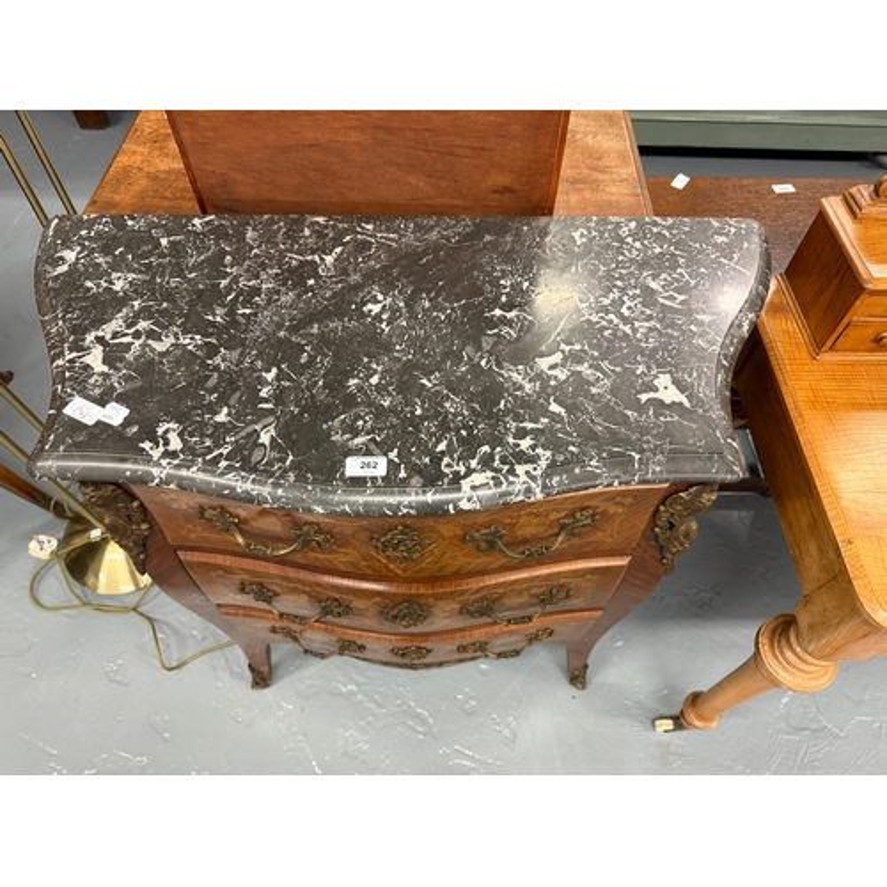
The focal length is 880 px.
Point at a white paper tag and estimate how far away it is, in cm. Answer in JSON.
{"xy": [96, 412], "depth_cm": 95.7}
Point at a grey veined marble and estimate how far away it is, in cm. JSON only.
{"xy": [392, 355], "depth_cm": 100.9}
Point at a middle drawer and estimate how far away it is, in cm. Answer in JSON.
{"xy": [403, 595], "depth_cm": 112.3}
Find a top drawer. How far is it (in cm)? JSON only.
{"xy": [410, 534], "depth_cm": 98.1}
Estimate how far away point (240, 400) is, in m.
0.972
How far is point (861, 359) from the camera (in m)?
1.247
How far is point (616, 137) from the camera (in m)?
1.372
